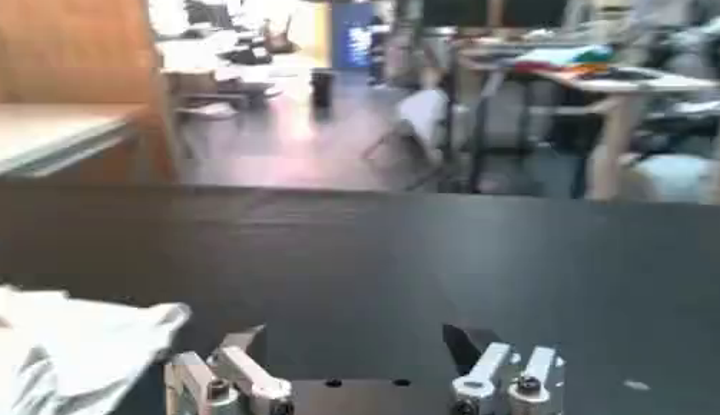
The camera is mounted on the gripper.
Could you estimate how far the spot at pixel (102, 384) is from the camera? Report lengths in millimetres. 270 millimeters.
which is nearer, the spot at pixel (129, 125) or the spot at pixel (694, 409) The spot at pixel (694, 409).
Depth check: is the spot at pixel (450, 158) in front of the spot at pixel (603, 60) from the camera's point of view? No.
How far from the camera would you say the spot at pixel (138, 16) is? Report lengths in millimetres. 1023 millimeters.
How far is the spot at pixel (119, 75) located from the spot at pixel (603, 60)? Report lengths in millimetres. 1577 millimeters.
Find the distance between the spot at pixel (119, 75) and the camera. Report lengths in millimetres. 1295 millimeters.
Tell me the distance between the spot at pixel (450, 158) and the spot at pixel (102, 384). Report lengths in millimetres. 2437 millimeters.
Can you measure the spot at pixel (694, 409) to the spot at pixel (138, 16)? Report lengths in millimetres. 1155 millimeters.
